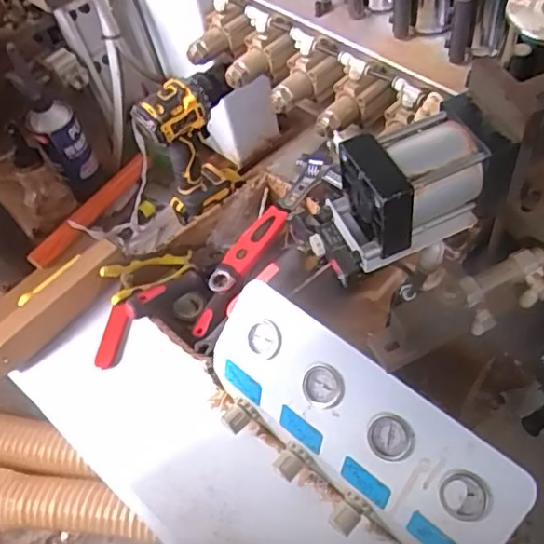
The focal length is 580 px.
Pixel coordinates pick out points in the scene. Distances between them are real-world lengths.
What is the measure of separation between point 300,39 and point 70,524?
3.464 ft

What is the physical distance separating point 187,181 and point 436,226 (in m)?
0.457

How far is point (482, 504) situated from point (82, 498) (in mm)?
949

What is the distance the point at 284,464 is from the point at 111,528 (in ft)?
2.331

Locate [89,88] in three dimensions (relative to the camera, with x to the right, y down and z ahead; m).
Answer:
(-0.287, -0.291, 0.981)

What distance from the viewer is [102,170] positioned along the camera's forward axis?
1.021 meters

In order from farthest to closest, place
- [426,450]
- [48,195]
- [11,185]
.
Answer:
[11,185]
[48,195]
[426,450]

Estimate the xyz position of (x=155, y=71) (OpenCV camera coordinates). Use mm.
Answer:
(-187, -325, 991)

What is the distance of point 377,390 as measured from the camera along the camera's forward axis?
57.2 centimetres

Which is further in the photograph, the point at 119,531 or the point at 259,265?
the point at 119,531

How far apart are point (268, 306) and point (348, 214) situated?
0.583 feet

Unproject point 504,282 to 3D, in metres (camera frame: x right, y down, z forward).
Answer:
(0.201, 0.009, 0.483)

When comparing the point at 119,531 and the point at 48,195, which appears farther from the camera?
the point at 119,531

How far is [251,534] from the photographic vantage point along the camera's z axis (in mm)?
662

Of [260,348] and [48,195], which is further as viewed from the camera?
[48,195]

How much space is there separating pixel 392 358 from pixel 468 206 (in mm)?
146

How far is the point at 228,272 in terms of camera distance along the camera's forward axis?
0.815m

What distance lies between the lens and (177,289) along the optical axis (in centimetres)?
79.9

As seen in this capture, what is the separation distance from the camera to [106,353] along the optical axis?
812mm

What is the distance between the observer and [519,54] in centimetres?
52.1

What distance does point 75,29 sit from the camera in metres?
0.941

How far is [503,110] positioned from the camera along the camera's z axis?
43.8 cm

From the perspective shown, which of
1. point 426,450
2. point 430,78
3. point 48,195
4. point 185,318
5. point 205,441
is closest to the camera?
point 426,450
